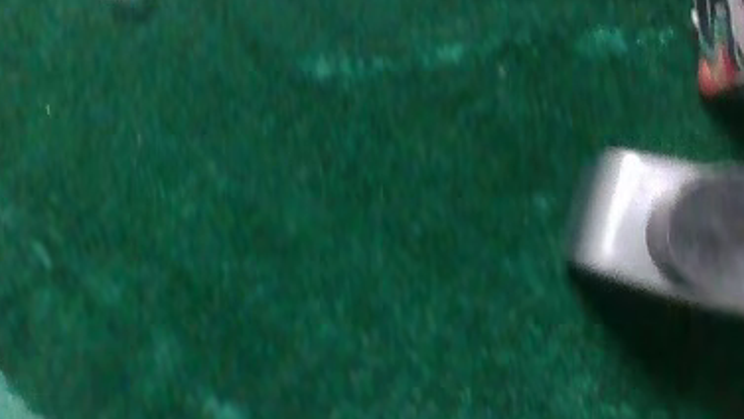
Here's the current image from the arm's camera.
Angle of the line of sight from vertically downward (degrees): 5
